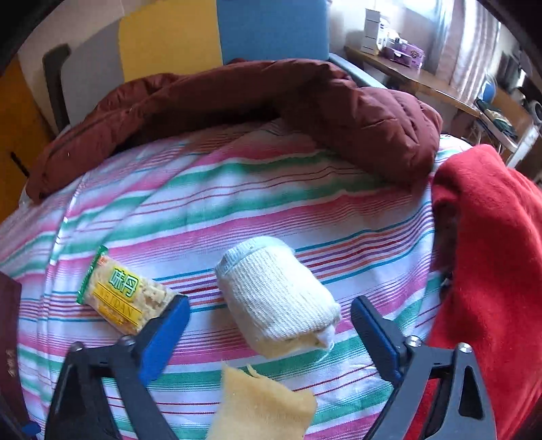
Find the depth of the cracker packet located at x=121, y=297. No need to be exact. Tell me briefly.
Answer: About 0.12 m.
Find the depth of the maroon jacket located at x=271, y=112. No need to be exact. Tell me briefly.
Answer: About 0.23 m.
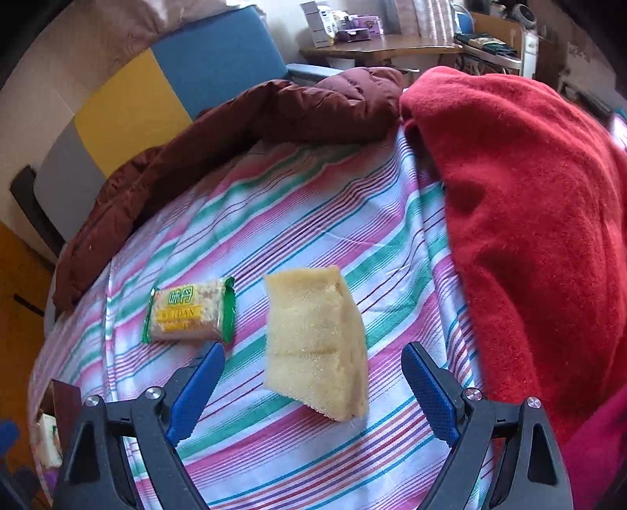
Find the depth of the yellow sponge located at x=314, y=345. No need to be exact. Tell me briefly.
Answer: About 0.11 m.
Find the depth of point x=421, y=144. No need to be exact. Tell me briefly.
Answer: About 0.22 m.
